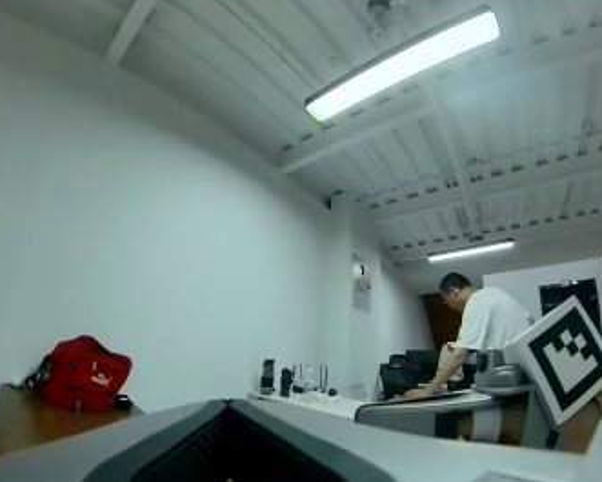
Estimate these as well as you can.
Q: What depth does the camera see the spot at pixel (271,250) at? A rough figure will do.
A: Somewhere near 227 centimetres.
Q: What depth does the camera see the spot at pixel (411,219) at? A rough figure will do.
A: Somewhere near 398 centimetres.
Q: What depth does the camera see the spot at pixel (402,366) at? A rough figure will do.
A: Somewhere near 318 centimetres.
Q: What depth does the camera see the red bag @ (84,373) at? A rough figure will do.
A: Somewhere near 77 centimetres.
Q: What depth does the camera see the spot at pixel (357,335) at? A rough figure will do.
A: Somewhere near 283 centimetres.
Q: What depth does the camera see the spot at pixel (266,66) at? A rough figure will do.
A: Somewhere near 179 centimetres.
